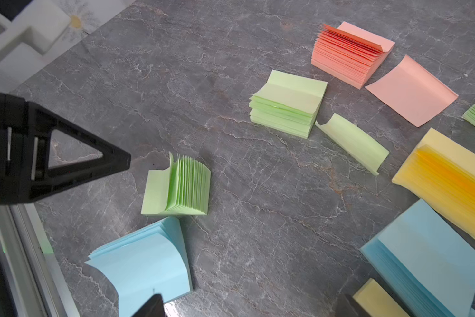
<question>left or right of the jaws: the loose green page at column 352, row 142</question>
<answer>Right!</answer>
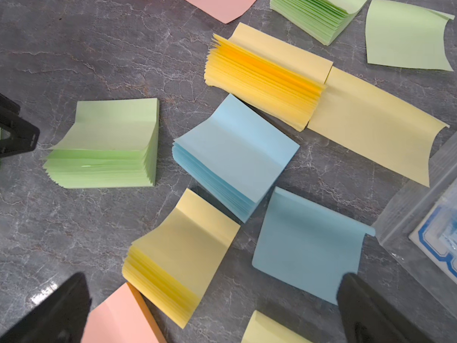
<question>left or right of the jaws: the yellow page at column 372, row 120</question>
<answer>Right!</answer>
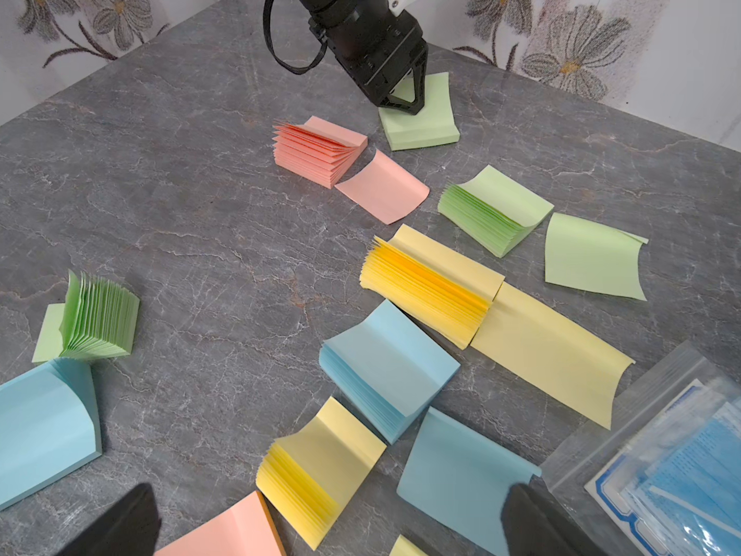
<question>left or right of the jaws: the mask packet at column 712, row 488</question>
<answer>Right!</answer>
